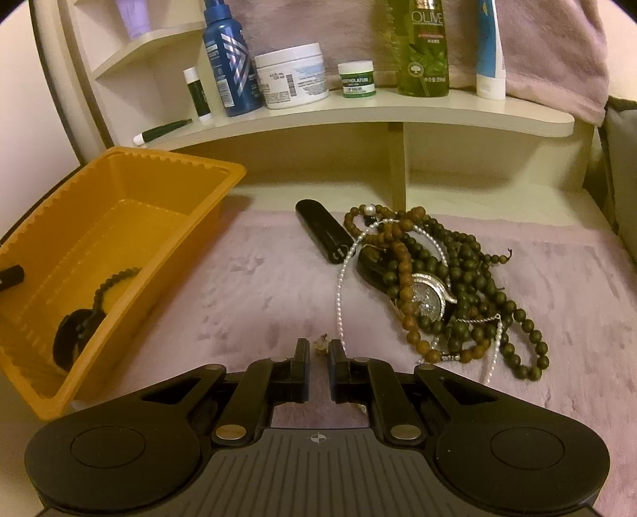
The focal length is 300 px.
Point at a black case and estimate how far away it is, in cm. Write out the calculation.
Pixel: (323, 234)
Endpoints: (312, 239), (335, 218)
Size in the image = √((335 - 312)² + (239 - 218)²) = 31 px
Real size ≈ 2.5 cm
Depth = focal length × real size / size in the image = 300 × 2.5 / 31 = 24.2 cm
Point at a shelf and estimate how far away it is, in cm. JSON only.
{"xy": [358, 111], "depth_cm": 20.6}
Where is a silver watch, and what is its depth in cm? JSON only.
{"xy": [427, 296], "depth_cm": 16.2}
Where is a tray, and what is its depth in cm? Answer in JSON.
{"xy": [159, 157], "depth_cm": 27.7}
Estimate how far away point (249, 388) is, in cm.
7.4
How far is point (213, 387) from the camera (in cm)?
7.5
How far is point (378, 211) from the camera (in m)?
0.25
